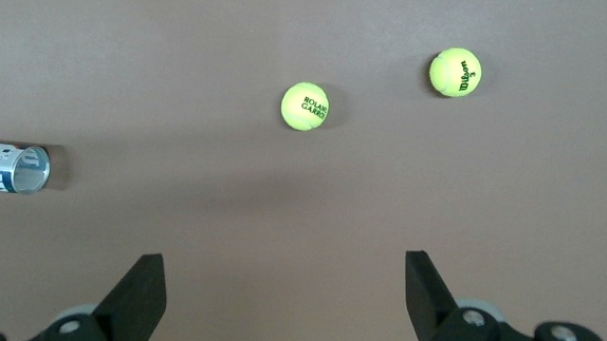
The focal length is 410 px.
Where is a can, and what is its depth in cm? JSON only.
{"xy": [3, 167], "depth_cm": 60.8}
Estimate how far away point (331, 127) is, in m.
0.625
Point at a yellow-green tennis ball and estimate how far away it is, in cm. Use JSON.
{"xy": [304, 102], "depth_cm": 56.3}
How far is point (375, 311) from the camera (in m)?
0.645
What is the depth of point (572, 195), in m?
0.601
